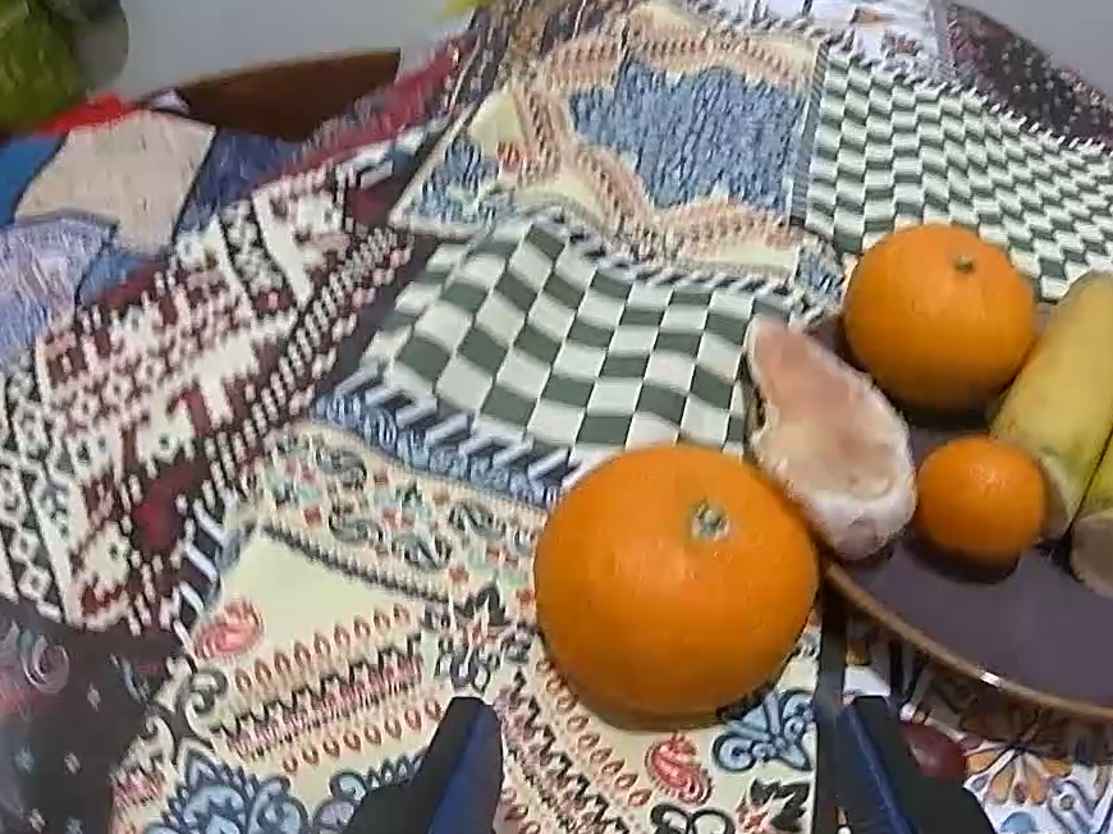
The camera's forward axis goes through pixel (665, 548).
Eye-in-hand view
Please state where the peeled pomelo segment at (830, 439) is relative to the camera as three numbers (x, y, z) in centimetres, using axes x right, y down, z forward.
(4.0, -2.0, 19.8)
